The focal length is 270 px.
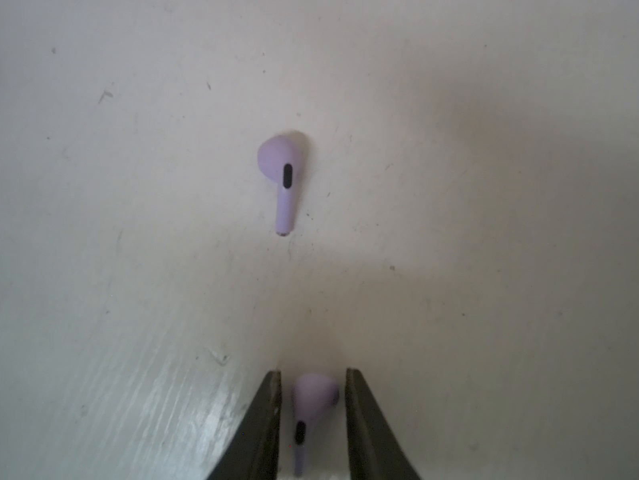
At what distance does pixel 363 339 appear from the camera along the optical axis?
102 mm

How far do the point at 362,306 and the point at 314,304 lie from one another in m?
0.02

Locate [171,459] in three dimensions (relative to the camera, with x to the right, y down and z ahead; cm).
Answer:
(-5.3, 7.3, 9.6)

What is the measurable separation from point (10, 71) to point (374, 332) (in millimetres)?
169

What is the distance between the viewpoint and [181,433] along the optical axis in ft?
0.32

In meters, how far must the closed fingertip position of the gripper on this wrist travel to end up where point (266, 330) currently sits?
0.02

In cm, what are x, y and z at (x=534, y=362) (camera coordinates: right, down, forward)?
(8.0, 4.3, 10.3)

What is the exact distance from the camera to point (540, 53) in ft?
0.37

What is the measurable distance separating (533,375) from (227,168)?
135mm

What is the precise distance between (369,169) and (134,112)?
9.3 centimetres

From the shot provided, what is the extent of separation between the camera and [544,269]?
105 millimetres

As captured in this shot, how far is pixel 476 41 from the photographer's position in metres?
0.11

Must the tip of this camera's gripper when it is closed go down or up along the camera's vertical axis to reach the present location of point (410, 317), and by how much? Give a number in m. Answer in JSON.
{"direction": "up", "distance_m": 0.021}

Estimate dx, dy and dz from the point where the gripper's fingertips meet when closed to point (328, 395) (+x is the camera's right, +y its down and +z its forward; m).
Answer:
(0.006, 0.004, 0.003)

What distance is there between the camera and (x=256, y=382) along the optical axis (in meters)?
0.10

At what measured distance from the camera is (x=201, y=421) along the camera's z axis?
0.320 feet

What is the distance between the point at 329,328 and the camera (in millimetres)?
102

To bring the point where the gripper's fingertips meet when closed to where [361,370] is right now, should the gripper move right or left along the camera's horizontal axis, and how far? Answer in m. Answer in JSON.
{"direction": "right", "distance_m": 0.018}

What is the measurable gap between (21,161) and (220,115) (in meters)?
0.08

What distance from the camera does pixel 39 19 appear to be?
10.3cm

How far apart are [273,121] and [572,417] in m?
0.15

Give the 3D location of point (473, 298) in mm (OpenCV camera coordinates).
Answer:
(58, 21, 104)
